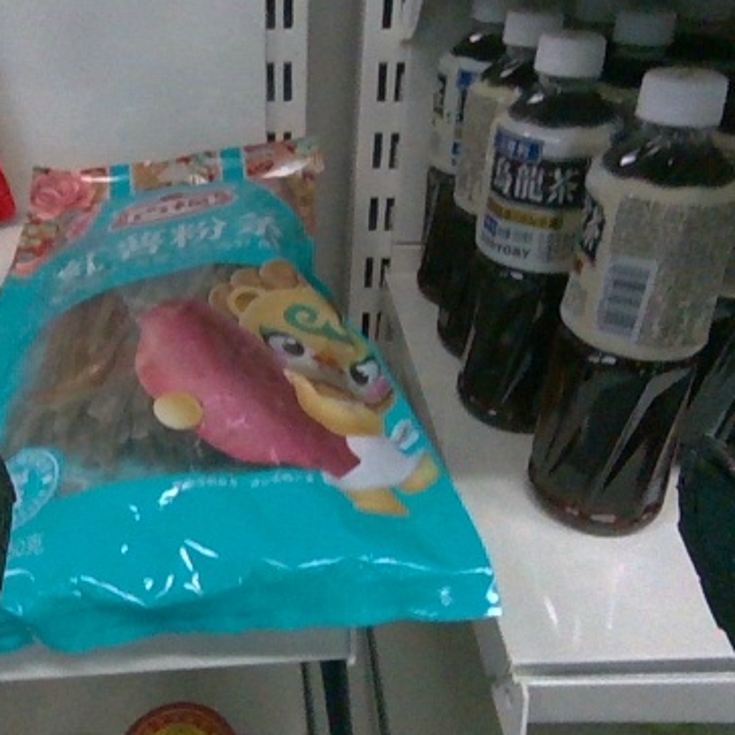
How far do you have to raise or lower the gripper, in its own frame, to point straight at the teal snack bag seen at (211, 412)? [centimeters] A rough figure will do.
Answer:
down: 13 cm
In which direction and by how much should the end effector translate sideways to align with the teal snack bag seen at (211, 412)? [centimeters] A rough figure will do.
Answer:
left: 3 cm
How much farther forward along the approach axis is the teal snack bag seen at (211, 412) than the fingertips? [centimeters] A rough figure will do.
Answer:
18 cm
